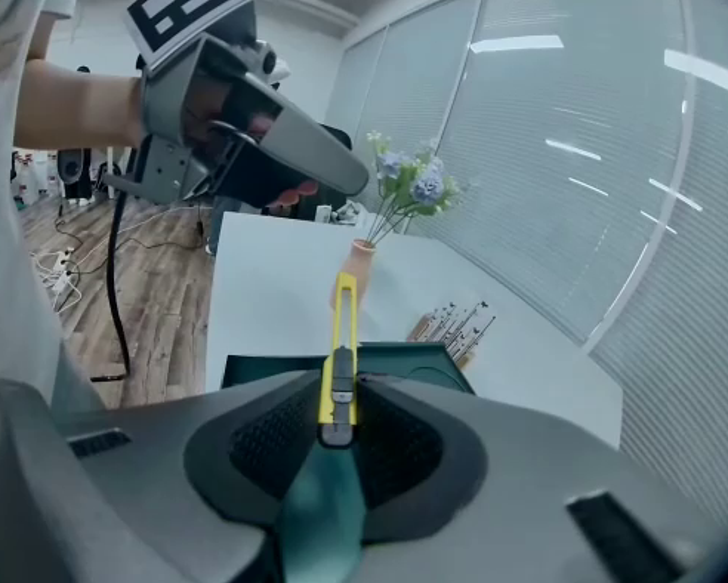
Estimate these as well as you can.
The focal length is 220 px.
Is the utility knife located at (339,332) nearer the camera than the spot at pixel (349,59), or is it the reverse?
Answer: the utility knife located at (339,332)
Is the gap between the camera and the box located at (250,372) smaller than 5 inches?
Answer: no
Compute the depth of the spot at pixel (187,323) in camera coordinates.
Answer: around 40.0 inches
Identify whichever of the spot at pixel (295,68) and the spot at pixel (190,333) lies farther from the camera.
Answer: the spot at pixel (295,68)
